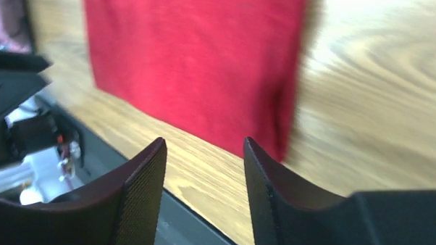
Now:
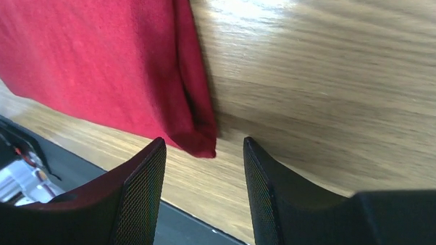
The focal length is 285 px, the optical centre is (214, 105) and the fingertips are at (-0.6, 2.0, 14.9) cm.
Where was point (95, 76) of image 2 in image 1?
[195, 88]
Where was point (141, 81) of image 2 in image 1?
[244, 100]
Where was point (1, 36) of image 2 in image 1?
[111, 38]
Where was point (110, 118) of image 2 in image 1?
[192, 124]
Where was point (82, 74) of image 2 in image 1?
[183, 84]
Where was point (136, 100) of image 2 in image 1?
[227, 114]
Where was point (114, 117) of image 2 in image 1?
[197, 124]
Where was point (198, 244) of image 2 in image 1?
out of view
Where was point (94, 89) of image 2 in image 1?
[189, 98]
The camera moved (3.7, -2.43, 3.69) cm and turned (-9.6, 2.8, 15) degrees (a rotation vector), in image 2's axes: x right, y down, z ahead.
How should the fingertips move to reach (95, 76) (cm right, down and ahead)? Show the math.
Match in image 1: (195, 88)
Lens distortion: small
Corrected for the turn = (195, 88) rotated by (9.6, -2.8, -15) degrees = (170, 47)
Parallax in x = 170 − 95 = 75 px
Pixels from centre = 170 − 214 = -44 px
Depth = (focal length × move right − pixels from centre × move ahead) / parallax = (285 × 3.7 − (-44) × 3.69) / 75 = (1054.5 − (-162.36)) / 75 = 1216.86 / 75 = 16.2 cm
Right of the camera = (x − centre x) × depth / focal length = (95 − 214) × 16.2 / 285 = -6.8 cm
Down from the camera = (y − centre y) × depth / focal length = (76 − 105) × 16.2 / 285 = -1.6 cm
Offset = (right, down, depth) − fingertips = (-6.8, -1.6, 16.2) − (-0.6, 2.0, 14.9) = (-6.2, -3.6, 1.3) cm
Between the fingers? no
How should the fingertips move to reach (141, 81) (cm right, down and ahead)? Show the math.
Match in image 1: (244, 100)
Lens distortion: small
Corrected for the turn = (244, 100) rotated by (9.6, -2.8, -15) degrees = (222, 46)
Parallax in x = 222 − 141 = 81 px
Pixels from centre = 222 − 214 = 8 px
Depth = (focal length × move right − pixels from centre × move ahead) / parallax = (285 × 3.7 − 8 × 3.69) / 81 = (1054.5 − 29.52) / 81 = 1024.98 / 81 = 12.7 cm
Right of the camera = (x − centre x) × depth / focal length = (141 − 214) × 12.7 / 285 = -3.3 cm
Down from the camera = (y − centre y) × depth / focal length = (81 − 105) × 12.7 / 285 = -1.1 cm
Offset = (right, down, depth) − fingertips = (-3.3, -1.1, 12.7) − (-0.6, 2.0, 14.9) = (-2.7, -3.1, -2.2) cm
Between the fingers? no
